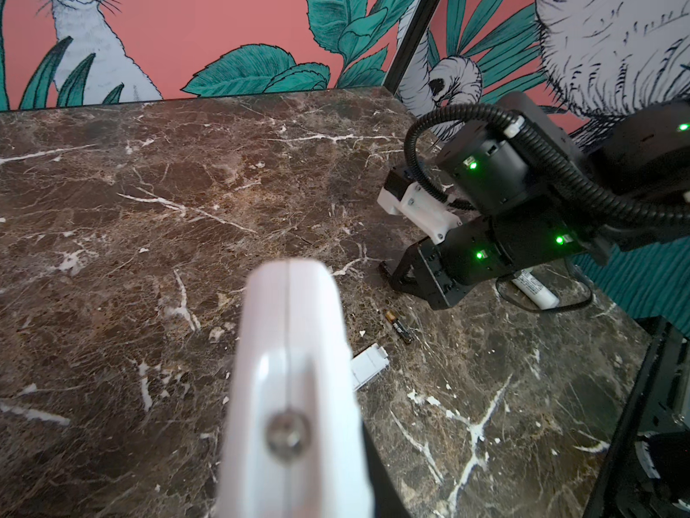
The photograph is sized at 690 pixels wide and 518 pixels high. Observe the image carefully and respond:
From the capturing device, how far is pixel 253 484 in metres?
0.06

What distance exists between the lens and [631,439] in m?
0.40

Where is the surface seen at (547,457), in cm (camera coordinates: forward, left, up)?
(35.5, -21.8, -20.2)

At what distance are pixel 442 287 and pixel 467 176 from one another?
0.11 m

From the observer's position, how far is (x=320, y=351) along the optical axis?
68 millimetres

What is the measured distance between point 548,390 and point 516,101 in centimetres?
35.0

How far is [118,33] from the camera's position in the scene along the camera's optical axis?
0.37 metres

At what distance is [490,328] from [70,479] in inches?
18.28

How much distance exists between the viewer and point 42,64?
0.33 metres

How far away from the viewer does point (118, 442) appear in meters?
0.21

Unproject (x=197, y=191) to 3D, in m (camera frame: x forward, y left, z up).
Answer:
(0.365, 0.199, 0.085)

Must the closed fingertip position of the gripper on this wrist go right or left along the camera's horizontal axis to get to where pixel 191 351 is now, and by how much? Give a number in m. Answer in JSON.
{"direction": "left", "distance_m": 0.136}

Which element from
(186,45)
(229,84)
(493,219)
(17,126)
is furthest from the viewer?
(229,84)

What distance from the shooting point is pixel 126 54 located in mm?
388

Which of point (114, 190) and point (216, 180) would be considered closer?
point (114, 190)

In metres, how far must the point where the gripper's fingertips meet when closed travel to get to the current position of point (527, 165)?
0.21

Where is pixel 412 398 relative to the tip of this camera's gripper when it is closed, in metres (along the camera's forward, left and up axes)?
(0.234, -0.083, -0.092)

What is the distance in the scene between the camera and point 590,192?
20.5 centimetres

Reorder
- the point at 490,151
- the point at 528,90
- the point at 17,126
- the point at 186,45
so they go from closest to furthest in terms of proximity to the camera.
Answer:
the point at 490,151, the point at 17,126, the point at 186,45, the point at 528,90

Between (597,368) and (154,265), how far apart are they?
59.9 centimetres

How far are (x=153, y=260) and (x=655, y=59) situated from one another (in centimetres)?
76.3

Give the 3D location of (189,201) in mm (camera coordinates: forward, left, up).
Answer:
(352, 201, 69)

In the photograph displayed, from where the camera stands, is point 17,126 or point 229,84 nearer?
point 17,126

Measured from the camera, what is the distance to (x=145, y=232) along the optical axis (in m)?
0.31

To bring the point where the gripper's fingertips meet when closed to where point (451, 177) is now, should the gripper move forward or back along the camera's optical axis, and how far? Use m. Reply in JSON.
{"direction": "forward", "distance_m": 0.140}

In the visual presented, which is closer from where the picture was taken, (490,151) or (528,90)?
(490,151)

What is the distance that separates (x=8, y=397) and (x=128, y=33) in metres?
0.45
